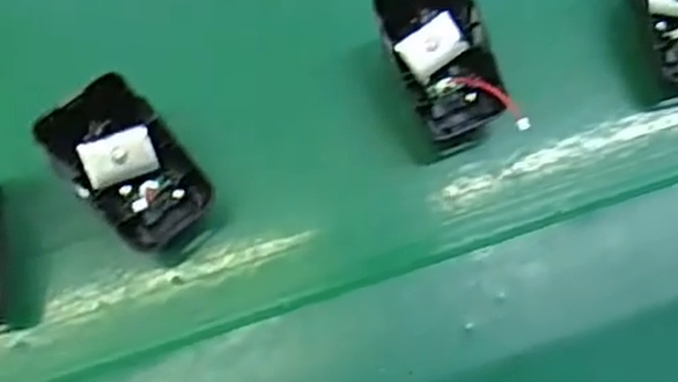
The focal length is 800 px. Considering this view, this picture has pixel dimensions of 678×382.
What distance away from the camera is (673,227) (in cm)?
35.0

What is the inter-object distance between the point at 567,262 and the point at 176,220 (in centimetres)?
17.3

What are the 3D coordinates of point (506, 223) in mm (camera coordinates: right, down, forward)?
(77, 15, 363)

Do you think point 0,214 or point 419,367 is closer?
point 419,367

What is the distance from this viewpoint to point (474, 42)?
1.202 feet

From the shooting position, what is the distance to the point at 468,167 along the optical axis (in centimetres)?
37.3

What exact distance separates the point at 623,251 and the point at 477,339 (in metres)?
0.08

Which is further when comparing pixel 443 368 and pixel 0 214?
pixel 0 214

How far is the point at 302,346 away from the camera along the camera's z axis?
1.111 feet

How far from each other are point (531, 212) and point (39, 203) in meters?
0.22

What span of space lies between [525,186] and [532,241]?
28mm

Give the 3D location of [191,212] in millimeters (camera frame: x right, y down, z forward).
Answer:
(-63, 10, 359)

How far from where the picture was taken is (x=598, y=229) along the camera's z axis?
35.5 centimetres

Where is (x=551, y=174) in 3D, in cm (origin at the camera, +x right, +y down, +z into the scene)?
(10.0, -0.8, 36.9)

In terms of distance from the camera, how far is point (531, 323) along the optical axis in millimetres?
343

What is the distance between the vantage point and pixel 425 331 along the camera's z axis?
342 millimetres

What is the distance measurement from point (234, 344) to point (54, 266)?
93 millimetres

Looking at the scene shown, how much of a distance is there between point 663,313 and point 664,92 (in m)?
0.12

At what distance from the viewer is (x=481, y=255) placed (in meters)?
0.36

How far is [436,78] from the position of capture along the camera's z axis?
368mm
